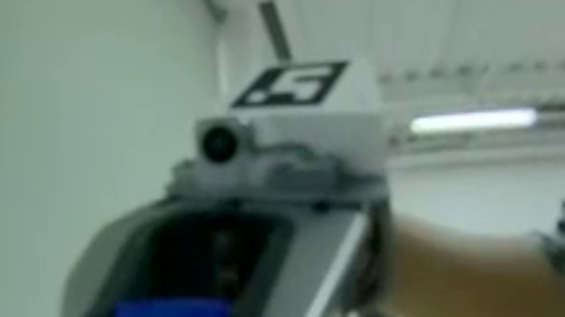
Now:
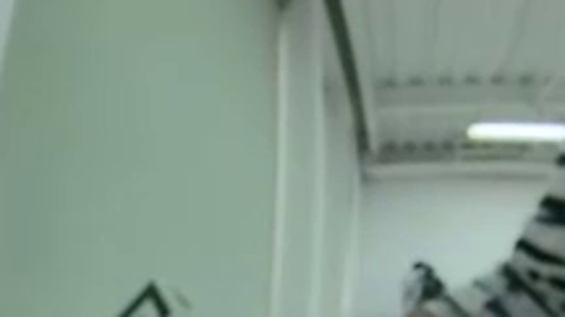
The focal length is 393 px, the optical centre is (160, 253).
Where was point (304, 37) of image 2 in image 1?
[242, 50]
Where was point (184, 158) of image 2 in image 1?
[126, 189]
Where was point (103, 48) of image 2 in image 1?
[29, 88]
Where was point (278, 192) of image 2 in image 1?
hidden
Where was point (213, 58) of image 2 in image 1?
[149, 83]
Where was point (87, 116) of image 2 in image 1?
[17, 162]
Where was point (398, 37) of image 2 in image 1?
[336, 41]
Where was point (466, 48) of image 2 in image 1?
[404, 46]
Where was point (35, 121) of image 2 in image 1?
out of view
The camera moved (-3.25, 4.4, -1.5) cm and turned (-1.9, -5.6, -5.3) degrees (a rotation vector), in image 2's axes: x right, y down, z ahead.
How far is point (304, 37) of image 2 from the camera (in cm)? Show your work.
Same point in image 1: (242, 50)
Lens distortion: too large to triangulate
Estimated depth ≈ 169.9 cm
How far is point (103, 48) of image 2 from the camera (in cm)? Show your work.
Same point in image 1: (29, 88)
Lens distortion: too large to triangulate
Estimated depth ≈ 64.5 cm
